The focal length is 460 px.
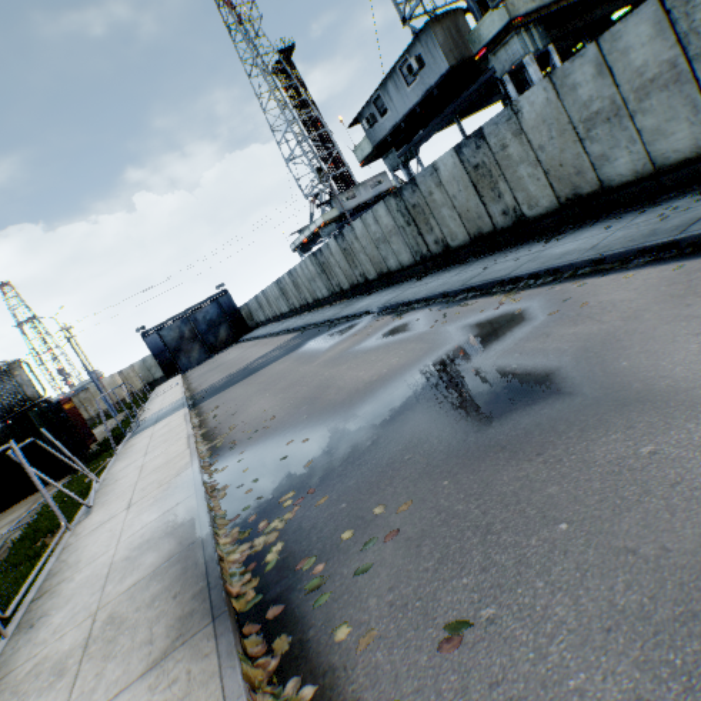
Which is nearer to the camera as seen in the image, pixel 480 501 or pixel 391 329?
pixel 480 501

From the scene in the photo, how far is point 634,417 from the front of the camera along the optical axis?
396 centimetres

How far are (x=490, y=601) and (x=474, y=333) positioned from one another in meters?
5.86

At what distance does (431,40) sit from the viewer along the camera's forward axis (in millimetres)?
16402

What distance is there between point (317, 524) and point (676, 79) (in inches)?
385

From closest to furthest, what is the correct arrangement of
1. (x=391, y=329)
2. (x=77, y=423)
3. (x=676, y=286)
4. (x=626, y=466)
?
(x=626, y=466) → (x=676, y=286) → (x=391, y=329) → (x=77, y=423)

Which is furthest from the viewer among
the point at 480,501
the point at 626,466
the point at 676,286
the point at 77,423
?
the point at 77,423

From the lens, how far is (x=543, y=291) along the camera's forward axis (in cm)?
858

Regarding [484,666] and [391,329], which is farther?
[391,329]

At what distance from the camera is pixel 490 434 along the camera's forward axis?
486cm

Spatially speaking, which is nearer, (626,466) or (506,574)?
(506,574)

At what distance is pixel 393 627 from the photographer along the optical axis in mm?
3197

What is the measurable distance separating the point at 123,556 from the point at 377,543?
4.31 m

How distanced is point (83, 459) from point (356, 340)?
50.4 ft

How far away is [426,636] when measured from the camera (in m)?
3.01

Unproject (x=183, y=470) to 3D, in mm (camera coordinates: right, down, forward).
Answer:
(-3400, 2404, 9188)

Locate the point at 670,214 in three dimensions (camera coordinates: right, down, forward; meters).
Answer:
(5.55, -2.39, 8.20)

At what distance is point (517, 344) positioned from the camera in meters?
6.80

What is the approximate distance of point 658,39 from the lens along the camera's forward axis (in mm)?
8209

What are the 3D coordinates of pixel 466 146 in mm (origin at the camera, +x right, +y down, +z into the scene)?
(3311, -5935, 13137)

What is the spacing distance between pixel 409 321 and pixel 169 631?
372 inches

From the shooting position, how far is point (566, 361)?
551 cm

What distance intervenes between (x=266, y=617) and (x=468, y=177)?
13.0m
